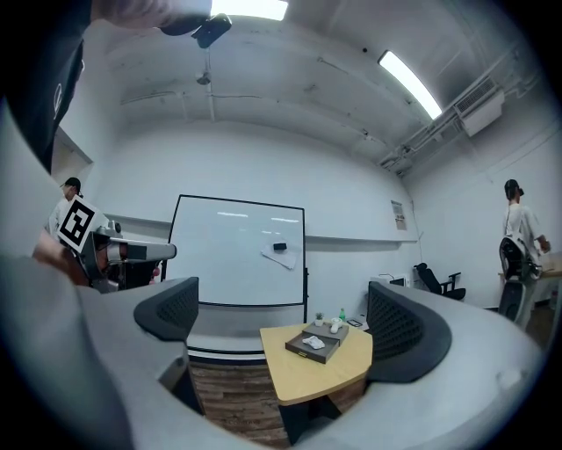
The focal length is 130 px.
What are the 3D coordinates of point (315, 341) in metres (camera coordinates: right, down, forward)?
(0.185, 0.629, 0.549)

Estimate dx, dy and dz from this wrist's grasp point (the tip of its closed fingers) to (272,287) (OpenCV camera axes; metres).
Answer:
(-0.059, 0.491, 0.927)

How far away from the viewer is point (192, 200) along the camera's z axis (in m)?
1.060

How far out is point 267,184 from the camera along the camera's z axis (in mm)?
1463

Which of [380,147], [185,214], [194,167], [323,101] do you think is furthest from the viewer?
[380,147]

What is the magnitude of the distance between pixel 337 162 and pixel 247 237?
180.0 centimetres

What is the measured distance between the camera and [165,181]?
1169 millimetres

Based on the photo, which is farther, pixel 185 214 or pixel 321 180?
pixel 321 180

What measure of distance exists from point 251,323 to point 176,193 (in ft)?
5.149

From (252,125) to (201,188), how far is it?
126.2 cm

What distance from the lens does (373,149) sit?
1981 mm

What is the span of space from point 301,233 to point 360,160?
2.006m

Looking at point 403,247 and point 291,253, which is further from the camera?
point 403,247

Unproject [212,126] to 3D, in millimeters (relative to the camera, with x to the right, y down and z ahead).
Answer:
(-985, -1383, 1537)

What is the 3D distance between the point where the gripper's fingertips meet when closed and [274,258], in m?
1.028

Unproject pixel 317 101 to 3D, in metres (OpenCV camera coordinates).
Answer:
(0.542, -1.782, 1.519)

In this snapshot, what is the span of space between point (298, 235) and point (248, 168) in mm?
954

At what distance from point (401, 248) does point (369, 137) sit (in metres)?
2.077

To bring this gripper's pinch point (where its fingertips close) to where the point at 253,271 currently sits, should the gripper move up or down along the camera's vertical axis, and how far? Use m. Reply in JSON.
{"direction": "down", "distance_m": 0.346}

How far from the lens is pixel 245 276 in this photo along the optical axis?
100.8cm

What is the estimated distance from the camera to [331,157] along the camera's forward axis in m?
1.902

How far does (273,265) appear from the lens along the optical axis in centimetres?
108.5

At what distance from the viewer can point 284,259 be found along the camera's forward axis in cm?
112.0

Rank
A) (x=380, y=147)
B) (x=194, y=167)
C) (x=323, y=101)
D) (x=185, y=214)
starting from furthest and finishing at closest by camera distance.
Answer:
(x=380, y=147) → (x=323, y=101) → (x=194, y=167) → (x=185, y=214)

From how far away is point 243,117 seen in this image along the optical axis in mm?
1623

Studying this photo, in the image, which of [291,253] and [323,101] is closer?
[291,253]

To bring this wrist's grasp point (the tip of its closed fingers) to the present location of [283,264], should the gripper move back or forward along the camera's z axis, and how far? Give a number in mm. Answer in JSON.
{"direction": "forward", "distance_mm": 1000}
